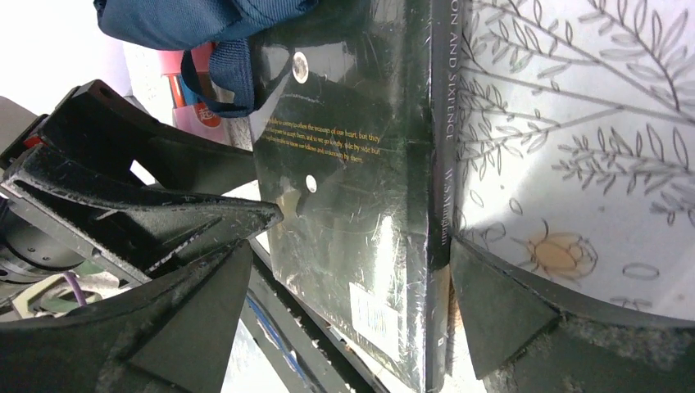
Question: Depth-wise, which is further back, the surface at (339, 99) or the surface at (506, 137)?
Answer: the surface at (339, 99)

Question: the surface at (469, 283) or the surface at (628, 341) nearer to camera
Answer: the surface at (628, 341)

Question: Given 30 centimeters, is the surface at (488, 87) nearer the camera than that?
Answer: yes

